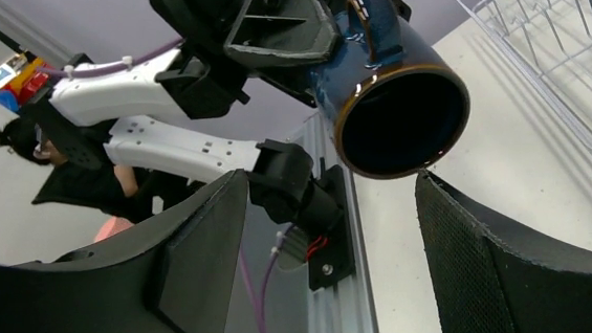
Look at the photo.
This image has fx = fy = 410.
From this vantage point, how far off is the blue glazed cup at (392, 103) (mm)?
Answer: 202
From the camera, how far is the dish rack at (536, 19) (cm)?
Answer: 56.8
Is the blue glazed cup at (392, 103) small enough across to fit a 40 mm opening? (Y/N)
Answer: N
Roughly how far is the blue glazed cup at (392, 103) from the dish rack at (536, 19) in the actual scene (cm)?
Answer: 46.5
